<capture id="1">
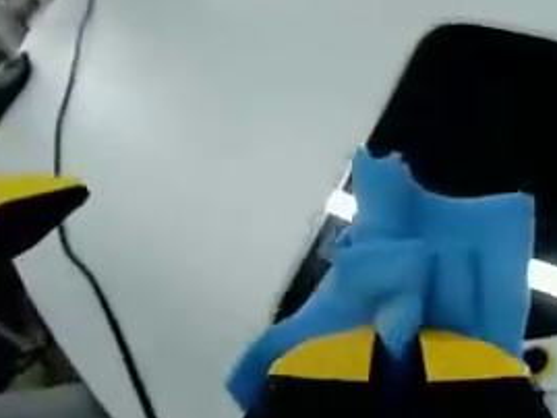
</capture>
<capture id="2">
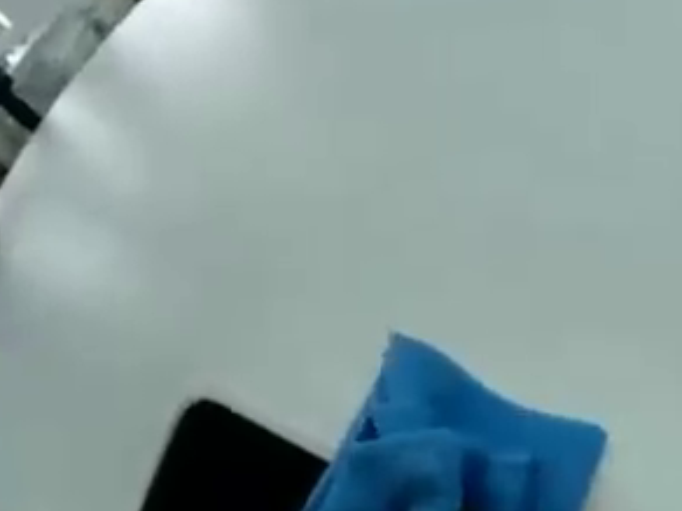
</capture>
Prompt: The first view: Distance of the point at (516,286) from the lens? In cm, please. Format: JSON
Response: {"estimate_cm": 10.5}

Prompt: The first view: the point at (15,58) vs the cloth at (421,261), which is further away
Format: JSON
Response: {"estimate": "point at (15,58)"}

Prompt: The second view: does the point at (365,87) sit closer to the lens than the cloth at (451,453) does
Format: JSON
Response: {"estimate": false}

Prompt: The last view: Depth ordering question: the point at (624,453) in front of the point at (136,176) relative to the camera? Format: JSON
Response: {"estimate": true}

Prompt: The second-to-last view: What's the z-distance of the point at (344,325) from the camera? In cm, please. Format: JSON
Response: {"estimate_cm": 11.3}

